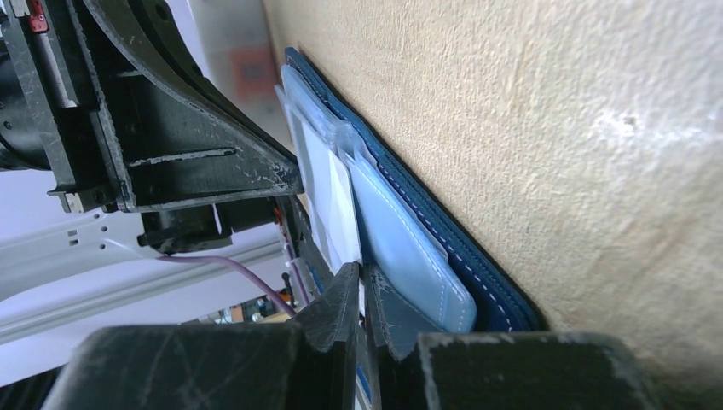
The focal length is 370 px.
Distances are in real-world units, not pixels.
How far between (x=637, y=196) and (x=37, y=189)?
0.806 m

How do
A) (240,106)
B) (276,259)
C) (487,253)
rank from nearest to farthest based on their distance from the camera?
(487,253) → (240,106) → (276,259)

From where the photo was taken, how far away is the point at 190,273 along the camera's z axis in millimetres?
746

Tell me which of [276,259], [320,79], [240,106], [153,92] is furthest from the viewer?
[276,259]

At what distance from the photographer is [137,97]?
172 mm

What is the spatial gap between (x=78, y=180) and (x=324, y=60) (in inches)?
4.90

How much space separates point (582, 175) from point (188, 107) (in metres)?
0.174

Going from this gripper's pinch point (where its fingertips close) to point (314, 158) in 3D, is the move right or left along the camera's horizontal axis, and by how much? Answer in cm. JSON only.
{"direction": "left", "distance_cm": 2.2}

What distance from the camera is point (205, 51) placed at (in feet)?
0.748

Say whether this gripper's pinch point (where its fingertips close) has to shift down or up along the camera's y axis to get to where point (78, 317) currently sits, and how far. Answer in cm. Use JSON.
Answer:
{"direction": "down", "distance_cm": 17.6}

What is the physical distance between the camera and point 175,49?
18.6cm

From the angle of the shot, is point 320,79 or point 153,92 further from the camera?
point 153,92

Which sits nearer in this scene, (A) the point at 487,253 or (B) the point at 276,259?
(A) the point at 487,253

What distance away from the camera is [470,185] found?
7.0cm

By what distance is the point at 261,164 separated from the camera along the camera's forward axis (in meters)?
0.179

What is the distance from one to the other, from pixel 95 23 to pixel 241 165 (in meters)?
0.084

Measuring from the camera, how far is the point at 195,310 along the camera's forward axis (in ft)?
2.695

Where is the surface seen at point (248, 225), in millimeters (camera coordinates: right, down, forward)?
(-144, 18, 443)

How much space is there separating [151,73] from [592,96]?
0.174 metres

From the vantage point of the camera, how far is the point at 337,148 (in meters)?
0.129

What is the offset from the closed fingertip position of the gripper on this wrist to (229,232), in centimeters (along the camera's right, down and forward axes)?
(-16.2, 0.0, 29.0)

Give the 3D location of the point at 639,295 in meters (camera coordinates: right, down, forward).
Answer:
(0.032, 0.010, 0.044)

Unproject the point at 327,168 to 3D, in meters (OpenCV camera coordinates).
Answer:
(-0.016, -0.017, 0.149)

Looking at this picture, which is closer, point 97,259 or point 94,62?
point 94,62

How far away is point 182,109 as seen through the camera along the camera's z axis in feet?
0.569

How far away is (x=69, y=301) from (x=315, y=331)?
2.705 ft

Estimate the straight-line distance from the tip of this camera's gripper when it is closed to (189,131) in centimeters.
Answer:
10.9
